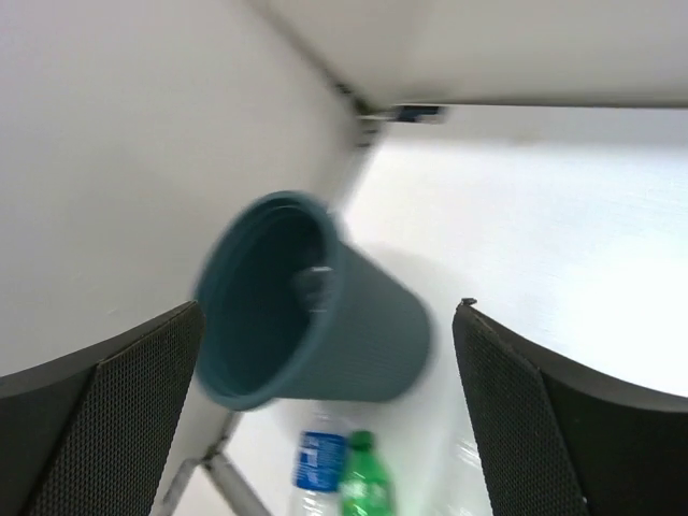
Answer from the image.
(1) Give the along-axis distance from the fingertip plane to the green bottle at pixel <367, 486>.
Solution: 0.027 m
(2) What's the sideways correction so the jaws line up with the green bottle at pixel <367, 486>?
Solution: 0.033 m right
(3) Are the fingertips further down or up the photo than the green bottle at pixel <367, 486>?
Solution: up
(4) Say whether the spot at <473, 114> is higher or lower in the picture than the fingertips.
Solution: higher
